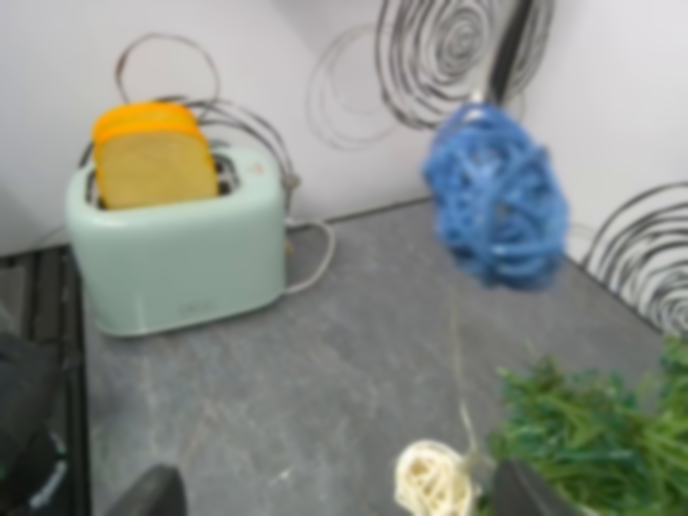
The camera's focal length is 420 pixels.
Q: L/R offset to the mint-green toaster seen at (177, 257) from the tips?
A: Left 17.0 centimetres
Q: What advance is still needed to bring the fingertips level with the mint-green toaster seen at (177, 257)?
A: 32.4 centimetres
